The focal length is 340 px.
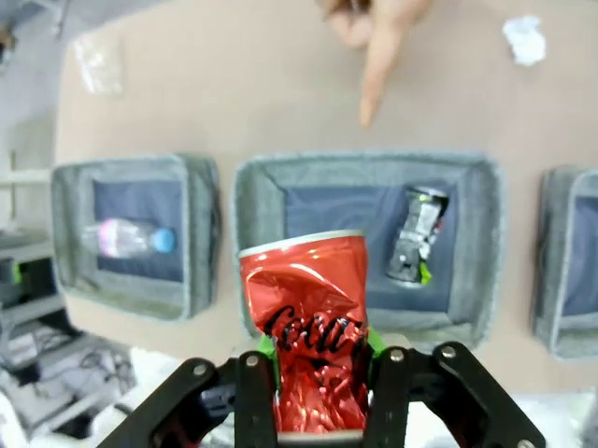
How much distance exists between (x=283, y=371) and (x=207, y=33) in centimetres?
49.0

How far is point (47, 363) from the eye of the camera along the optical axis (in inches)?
50.51

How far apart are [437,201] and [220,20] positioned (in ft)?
1.296

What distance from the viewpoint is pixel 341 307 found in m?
0.120

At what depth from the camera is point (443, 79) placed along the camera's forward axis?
36.9 cm

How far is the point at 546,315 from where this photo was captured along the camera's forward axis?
32.2cm

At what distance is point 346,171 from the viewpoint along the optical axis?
15.85 inches

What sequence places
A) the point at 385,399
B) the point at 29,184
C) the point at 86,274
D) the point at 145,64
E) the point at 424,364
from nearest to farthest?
the point at 385,399
the point at 424,364
the point at 145,64
the point at 86,274
the point at 29,184

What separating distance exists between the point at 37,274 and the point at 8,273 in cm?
19.3

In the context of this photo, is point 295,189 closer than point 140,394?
Yes

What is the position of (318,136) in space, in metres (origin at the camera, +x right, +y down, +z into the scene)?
(0.026, -0.120, 0.419)

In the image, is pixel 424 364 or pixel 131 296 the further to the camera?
pixel 131 296

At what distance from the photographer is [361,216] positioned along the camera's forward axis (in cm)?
41.1

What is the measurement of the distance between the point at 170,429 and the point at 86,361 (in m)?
1.993

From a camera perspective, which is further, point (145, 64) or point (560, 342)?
point (145, 64)

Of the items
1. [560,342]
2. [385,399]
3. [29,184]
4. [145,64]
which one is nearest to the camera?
[385,399]

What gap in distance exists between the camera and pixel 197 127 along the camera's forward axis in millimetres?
461

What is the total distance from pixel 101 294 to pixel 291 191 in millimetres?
358

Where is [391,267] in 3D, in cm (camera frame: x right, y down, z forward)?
(10.6, 4.0, 37.3)

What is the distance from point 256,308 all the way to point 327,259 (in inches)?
1.24

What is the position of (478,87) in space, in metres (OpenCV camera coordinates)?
(0.225, -0.180, 0.358)

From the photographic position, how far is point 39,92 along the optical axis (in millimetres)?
1697

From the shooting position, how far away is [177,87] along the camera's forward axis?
0.463m
